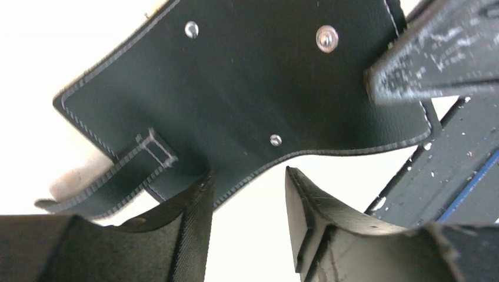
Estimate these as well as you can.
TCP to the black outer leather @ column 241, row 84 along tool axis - 1.7 cm
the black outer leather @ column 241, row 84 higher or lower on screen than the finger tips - higher
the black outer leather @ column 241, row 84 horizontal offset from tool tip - left by 0.6 cm
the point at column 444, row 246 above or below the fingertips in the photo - below
